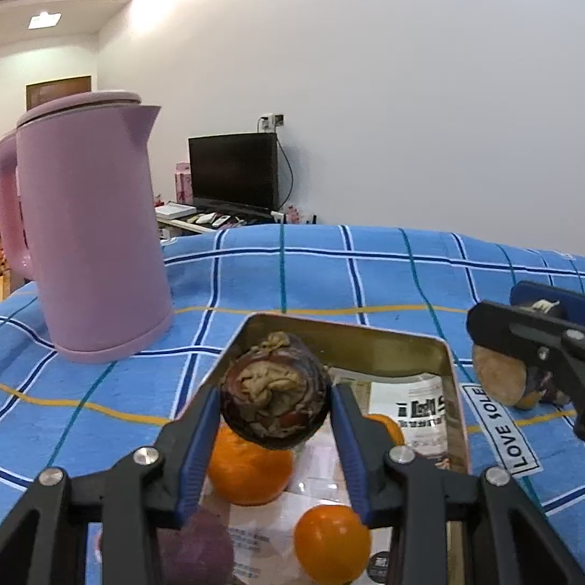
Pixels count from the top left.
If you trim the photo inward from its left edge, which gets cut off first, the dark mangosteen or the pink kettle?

the pink kettle

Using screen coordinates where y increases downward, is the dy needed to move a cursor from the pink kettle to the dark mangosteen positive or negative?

positive

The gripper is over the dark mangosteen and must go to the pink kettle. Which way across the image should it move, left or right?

left

